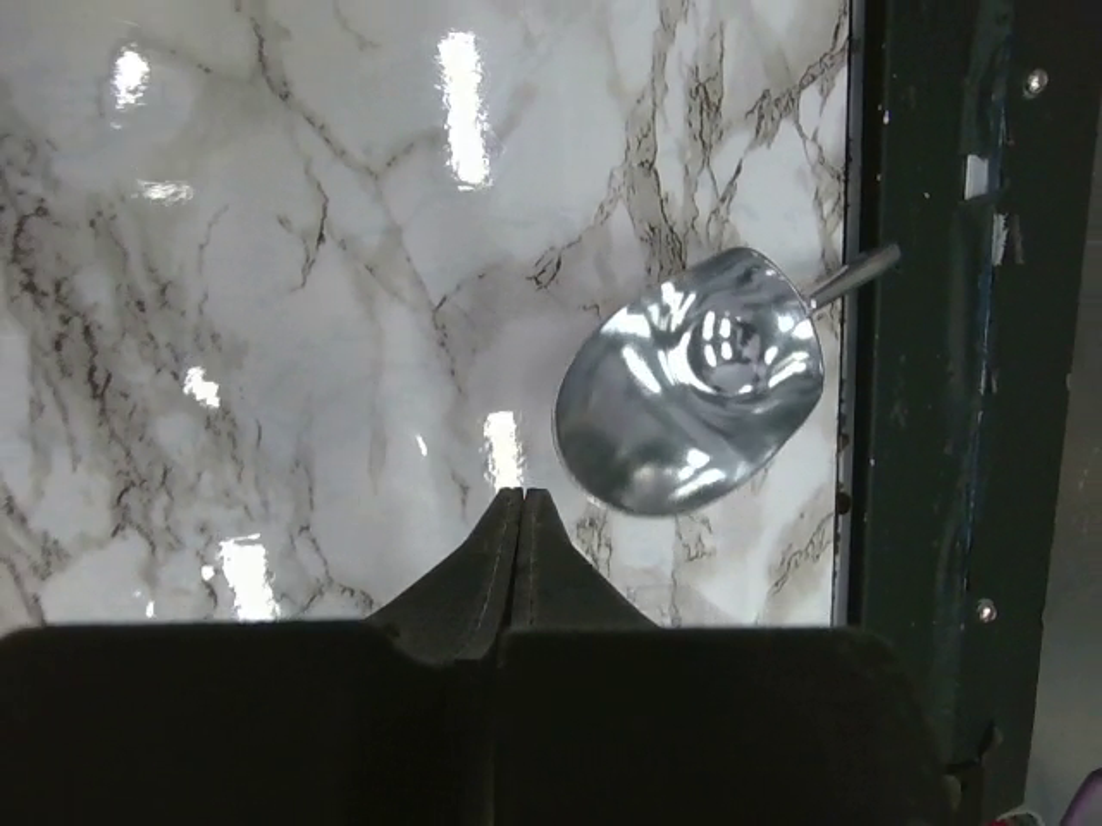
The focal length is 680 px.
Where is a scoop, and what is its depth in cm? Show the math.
Position in the image: (686, 391)
Opposite edges: (658, 285), (799, 426)
Size in the image = √((799 − 658)² + (426 − 285)²) = 199 px
Actual size ≈ 6.9 cm
Distance = focal length × actual size / size in the image = 680 × 6.9 / 199 = 23.6 cm
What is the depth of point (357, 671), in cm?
3.6
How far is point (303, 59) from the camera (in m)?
0.178
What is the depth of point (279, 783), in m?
0.029
